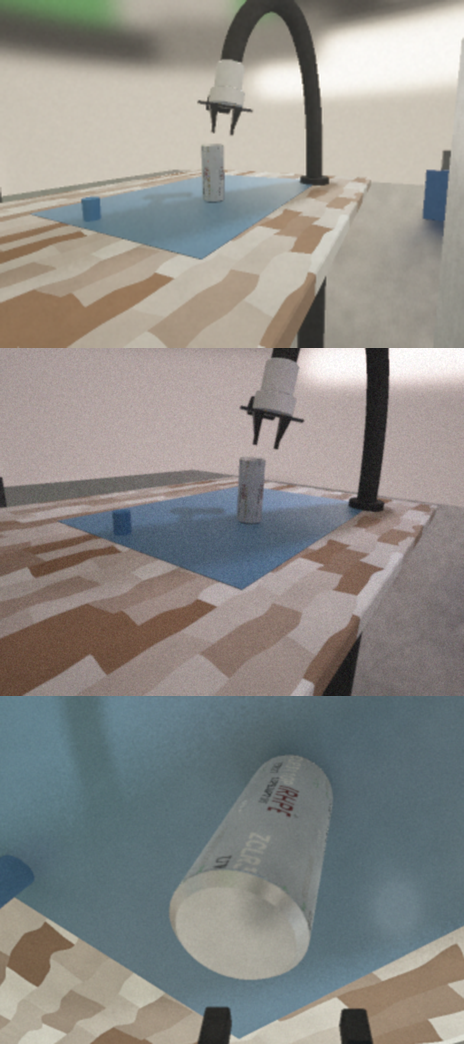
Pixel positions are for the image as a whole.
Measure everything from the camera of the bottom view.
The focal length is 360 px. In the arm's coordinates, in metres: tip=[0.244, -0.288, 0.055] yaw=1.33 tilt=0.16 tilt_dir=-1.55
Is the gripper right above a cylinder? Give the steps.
Cylinder: at (6, 881)
Where the gripper would land: (296, 962)
Error right in the image ~ -0.252 m
Error up in the image ~ -0.065 m, after correcting for the viewing angle (in raw pixels, the point is above the landing spot)
Image right, in the arm's axes = (cos(yaw), sin(yaw)) = (cos(1.33), sin(1.33)) = (0.238, 0.971)
Image up, in the arm's axes = (-sin(yaw), cos(yaw)) = (-0.971, 0.238)
Move = error right * image right + error up * image up = -0.252 * (0.238, 0.971) + (-0.065) * (-0.971, 0.238) = (0.003, -0.260) m
New position = tip + move = (0.244, -0.288) + (0.003, -0.260) = (0.247, -0.548) m
Length of the move = sqrt(0.003**2 + (-0.260)**2) = 0.260 m
Lined up (within 0.02 m)? 0.260 >= 0.02, so no
